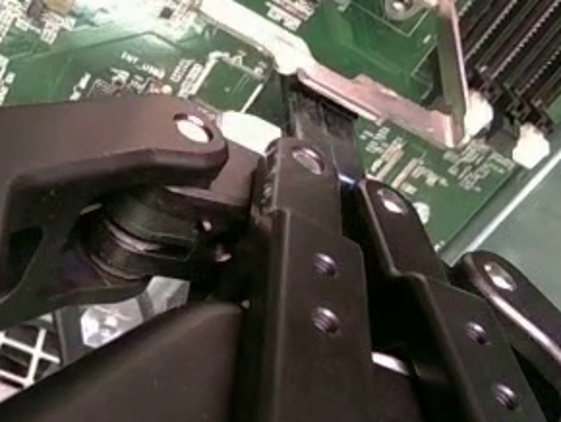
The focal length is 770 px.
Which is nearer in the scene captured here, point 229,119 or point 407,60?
point 229,119

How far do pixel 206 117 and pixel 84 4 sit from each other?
89 millimetres

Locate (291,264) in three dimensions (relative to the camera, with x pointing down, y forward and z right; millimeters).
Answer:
(6, 92, 1)

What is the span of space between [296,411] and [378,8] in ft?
0.491

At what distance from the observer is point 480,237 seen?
0.239 meters

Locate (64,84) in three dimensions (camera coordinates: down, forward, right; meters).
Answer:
(-0.035, 0.206, -0.059)

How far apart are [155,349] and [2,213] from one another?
2.1 cm

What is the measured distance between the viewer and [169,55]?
20.4cm

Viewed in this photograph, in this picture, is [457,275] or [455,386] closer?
[455,386]

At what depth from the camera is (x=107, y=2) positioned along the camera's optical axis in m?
0.194

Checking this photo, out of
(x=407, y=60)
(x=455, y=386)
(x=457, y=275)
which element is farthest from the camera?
(x=407, y=60)

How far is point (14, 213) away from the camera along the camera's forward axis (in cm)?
8.5

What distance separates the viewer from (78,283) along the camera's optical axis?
4.18 inches

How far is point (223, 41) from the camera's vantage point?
0.203 metres

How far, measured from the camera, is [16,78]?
8.04 inches

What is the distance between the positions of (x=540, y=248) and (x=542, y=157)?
2.9 centimetres

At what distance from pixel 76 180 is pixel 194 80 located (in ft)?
0.392

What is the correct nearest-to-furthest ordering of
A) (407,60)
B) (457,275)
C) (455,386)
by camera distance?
1. (455,386)
2. (457,275)
3. (407,60)

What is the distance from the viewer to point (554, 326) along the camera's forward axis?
4.65 inches

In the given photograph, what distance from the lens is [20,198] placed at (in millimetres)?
85

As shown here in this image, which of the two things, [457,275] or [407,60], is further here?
[407,60]

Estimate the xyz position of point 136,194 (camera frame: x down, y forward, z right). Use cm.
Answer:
(-0.2, 11.1, -2.1)

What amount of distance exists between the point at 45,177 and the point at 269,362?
3.5 cm
